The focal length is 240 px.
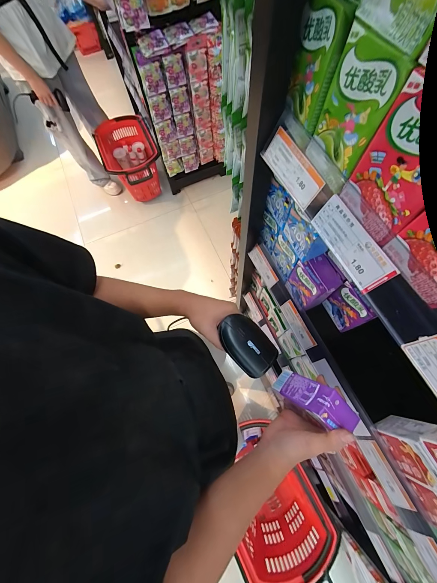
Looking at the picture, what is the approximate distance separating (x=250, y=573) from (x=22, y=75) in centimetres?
231.8

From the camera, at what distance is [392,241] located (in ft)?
0.66

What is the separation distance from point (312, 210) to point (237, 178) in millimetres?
228

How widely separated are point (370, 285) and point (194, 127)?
60.57 inches

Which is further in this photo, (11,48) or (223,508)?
(11,48)

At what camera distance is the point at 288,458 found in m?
0.32

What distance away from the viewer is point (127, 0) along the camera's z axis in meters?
0.85

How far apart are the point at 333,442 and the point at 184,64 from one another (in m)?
1.54

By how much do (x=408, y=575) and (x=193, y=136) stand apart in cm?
187.2

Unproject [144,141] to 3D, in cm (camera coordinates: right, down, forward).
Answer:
(-55.6, -112.7, 179.1)

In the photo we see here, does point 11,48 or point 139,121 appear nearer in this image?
point 11,48

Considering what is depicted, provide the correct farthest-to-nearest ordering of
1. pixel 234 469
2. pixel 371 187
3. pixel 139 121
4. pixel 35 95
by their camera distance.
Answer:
pixel 139 121 > pixel 35 95 > pixel 234 469 > pixel 371 187

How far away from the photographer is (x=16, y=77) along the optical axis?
1.20 meters

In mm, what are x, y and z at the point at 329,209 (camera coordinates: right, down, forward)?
(112, -82, 240)

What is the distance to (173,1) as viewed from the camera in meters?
0.94

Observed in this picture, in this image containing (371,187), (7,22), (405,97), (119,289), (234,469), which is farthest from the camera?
(7,22)

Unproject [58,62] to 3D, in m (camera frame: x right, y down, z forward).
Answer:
(-0.840, -1.206, 1.253)

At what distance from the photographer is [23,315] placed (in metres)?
0.19

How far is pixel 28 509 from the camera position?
0.440 ft

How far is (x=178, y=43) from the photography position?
41.34 inches

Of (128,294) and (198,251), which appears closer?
(128,294)

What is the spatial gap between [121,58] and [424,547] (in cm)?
266.3

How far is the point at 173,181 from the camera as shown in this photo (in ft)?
5.97
